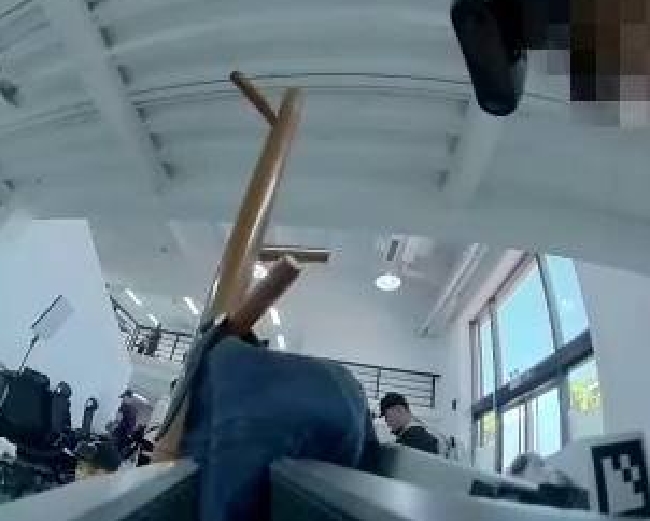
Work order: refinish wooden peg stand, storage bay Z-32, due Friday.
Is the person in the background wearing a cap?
Yes, a dark cap

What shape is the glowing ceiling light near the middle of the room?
Round

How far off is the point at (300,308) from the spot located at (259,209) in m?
roughly 7.23 m

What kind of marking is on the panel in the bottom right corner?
A black-and-white square-block pattern

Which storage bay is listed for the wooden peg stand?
Z-32

